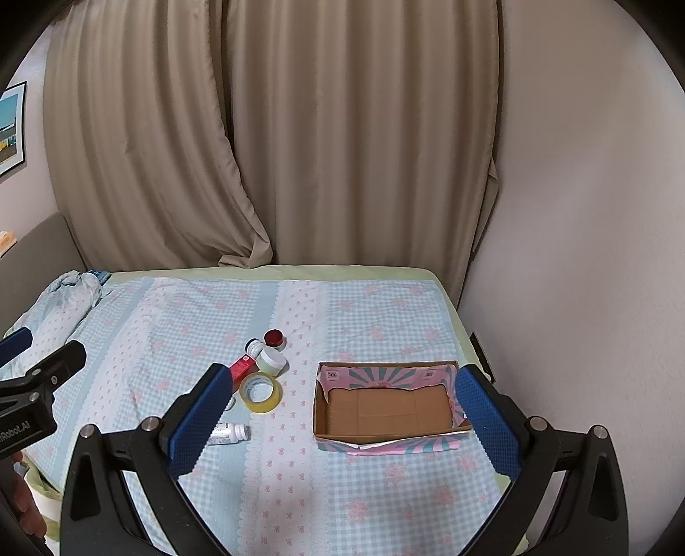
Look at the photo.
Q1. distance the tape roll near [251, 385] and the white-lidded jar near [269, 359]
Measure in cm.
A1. 8.3

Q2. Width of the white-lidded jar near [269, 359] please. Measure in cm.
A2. 6.8

